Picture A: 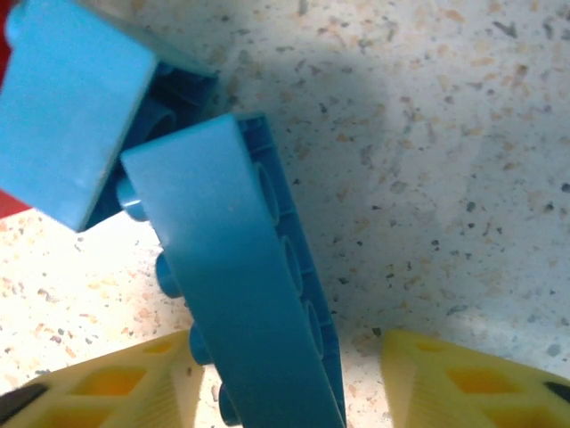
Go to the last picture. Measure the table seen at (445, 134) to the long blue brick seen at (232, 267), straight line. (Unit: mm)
~56 mm
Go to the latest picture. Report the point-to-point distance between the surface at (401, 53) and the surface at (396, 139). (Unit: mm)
~18 mm
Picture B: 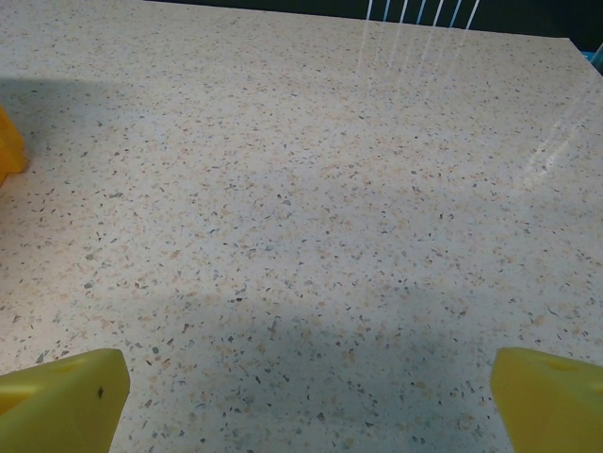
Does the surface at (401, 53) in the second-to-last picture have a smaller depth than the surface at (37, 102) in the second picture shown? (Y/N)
Y
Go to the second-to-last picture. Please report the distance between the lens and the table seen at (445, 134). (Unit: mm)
~78 mm
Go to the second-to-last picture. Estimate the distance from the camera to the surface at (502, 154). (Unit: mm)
~78 mm
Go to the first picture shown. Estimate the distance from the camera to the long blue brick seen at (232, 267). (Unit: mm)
~57 mm
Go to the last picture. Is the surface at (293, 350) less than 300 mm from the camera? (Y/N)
Y
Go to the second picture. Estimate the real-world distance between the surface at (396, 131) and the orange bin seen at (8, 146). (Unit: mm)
~250 mm
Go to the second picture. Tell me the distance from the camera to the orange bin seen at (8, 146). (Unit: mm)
~211 mm
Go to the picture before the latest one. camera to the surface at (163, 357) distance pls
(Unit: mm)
~74 mm
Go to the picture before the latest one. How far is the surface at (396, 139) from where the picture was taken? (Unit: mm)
~79 mm
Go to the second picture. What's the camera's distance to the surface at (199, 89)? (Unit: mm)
~294 mm
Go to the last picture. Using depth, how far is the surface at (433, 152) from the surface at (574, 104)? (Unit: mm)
~166 mm
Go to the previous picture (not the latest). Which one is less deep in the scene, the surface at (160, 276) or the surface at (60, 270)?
the surface at (160, 276)
